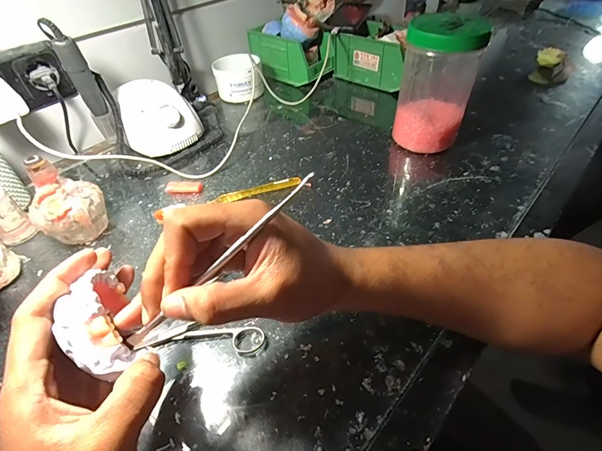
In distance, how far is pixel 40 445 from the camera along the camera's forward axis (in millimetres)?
156

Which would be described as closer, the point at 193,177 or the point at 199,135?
the point at 193,177

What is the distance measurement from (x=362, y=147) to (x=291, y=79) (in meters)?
0.278

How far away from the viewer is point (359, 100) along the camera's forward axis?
2.333ft

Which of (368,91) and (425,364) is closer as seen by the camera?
(425,364)

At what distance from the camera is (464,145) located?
0.503 meters

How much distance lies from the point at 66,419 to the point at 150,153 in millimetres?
434

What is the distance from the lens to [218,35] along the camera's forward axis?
2.216 ft

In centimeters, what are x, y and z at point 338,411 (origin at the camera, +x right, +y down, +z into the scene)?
(2.9, 14.5, 26.1)

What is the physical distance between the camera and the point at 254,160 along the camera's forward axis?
1.680 ft

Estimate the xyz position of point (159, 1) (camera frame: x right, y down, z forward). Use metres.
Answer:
(-0.218, -0.345, 0.517)

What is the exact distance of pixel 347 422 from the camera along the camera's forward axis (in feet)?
0.834

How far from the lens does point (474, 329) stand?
0.264 meters

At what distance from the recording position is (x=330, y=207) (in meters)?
0.427

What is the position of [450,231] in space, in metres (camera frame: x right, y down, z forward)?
(0.172, 0.007, 0.388)

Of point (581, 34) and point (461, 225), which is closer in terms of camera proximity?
point (461, 225)

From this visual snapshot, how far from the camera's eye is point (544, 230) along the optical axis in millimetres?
377

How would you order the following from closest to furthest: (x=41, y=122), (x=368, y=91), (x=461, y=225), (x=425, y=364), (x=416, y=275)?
(x=416, y=275)
(x=425, y=364)
(x=461, y=225)
(x=41, y=122)
(x=368, y=91)

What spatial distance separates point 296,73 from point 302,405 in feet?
1.997

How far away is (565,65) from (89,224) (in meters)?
0.879

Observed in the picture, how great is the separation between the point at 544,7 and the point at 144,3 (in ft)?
3.561

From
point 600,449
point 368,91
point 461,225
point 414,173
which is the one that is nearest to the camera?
point 461,225

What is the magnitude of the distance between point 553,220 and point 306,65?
1.603 ft
